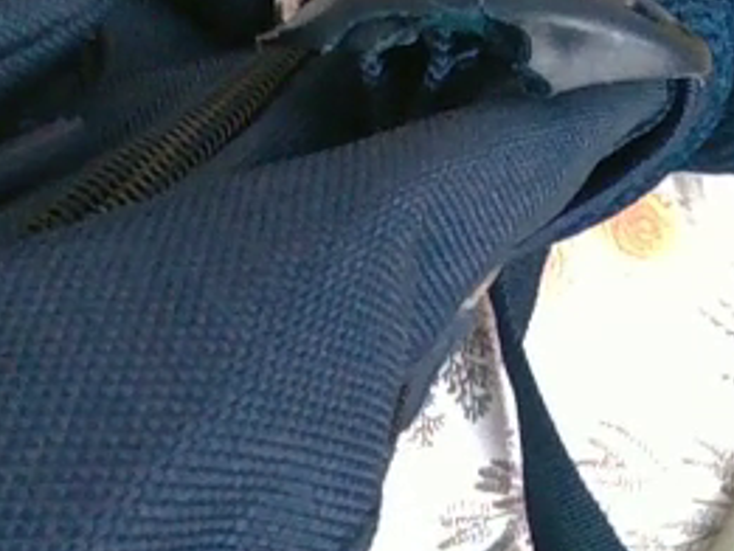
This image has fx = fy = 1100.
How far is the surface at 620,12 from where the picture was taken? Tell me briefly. From the viewpoint of this photo, the surface at 620,12 is 0.131 m away.
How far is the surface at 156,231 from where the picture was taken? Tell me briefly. From the viewpoint of this photo, the surface at 156,231 is 0.092 m away.
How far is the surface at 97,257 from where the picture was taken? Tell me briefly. From the viewpoint of this photo, the surface at 97,257 is 0.088 m away.
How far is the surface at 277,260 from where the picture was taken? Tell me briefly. From the viewpoint of this photo, the surface at 277,260 is 0.093 m away.
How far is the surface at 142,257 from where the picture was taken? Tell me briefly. From the viewpoint of this photo, the surface at 142,257 is 0.089 m away.
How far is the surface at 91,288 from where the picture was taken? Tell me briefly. From the viewpoint of this photo, the surface at 91,288 is 0.085 m away.
